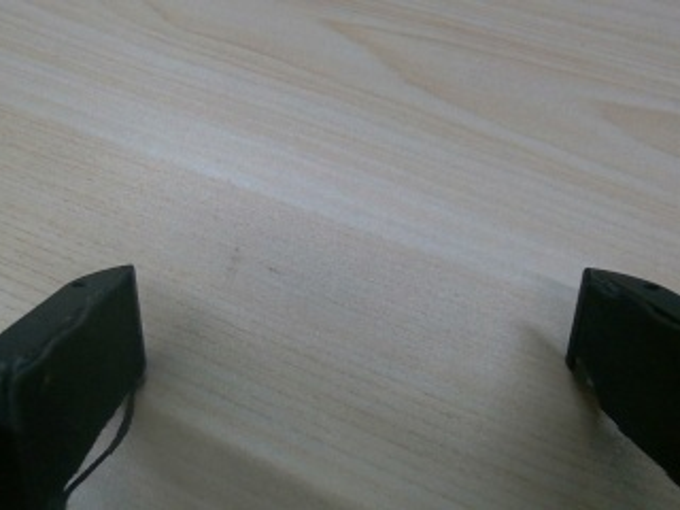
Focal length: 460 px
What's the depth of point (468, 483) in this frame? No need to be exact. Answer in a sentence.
Point (468, 483) appears at a camera distance of 9 cm.
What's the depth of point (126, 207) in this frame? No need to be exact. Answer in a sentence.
Point (126, 207) appears at a camera distance of 12 cm.
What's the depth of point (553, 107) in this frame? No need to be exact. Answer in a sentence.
Point (553, 107) appears at a camera distance of 14 cm.
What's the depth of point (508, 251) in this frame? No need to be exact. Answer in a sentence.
Point (508, 251) appears at a camera distance of 11 cm.
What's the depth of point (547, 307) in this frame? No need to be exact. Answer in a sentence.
Point (547, 307) appears at a camera distance of 11 cm.
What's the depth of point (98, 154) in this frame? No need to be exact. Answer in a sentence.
Point (98, 154) appears at a camera distance of 12 cm.
